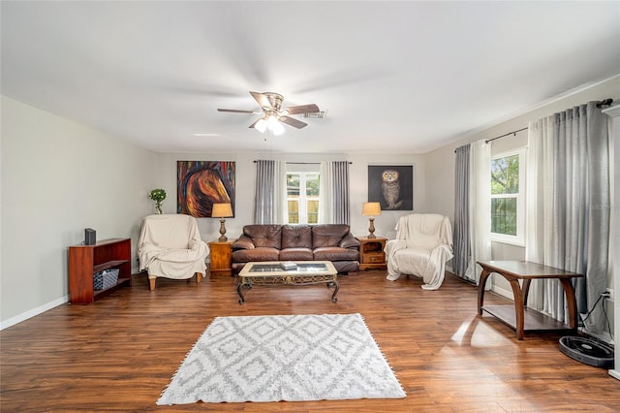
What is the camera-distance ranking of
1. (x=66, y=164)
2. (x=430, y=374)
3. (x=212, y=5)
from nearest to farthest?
1. (x=212, y=5)
2. (x=430, y=374)
3. (x=66, y=164)

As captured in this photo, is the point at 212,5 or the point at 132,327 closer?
the point at 212,5

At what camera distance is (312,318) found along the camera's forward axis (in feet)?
9.82

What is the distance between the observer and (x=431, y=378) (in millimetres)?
1983

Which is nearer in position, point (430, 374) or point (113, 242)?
point (430, 374)

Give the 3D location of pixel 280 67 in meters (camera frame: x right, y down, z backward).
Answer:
(-0.24, -1.12, -2.20)

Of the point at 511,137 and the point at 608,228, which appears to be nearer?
the point at 608,228

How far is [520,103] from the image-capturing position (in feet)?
10.1

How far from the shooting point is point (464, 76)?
2383mm

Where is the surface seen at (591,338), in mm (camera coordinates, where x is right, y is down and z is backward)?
(2629, 1235, -2553)

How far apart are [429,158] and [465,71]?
386 centimetres

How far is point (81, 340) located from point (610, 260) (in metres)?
4.91

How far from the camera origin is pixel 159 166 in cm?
576

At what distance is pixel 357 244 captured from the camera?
5098 mm

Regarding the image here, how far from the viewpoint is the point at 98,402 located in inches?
68.9

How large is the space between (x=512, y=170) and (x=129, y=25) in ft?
14.6

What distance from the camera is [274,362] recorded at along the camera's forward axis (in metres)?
2.17

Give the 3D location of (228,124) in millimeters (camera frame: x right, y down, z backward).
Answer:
(-1138, -1138, -3799)

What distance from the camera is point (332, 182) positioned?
19.3 feet

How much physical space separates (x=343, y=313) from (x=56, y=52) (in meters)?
3.44

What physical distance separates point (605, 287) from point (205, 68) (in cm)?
399

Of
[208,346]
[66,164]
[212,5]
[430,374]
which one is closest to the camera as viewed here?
[212,5]

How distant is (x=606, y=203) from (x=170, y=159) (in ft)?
21.6
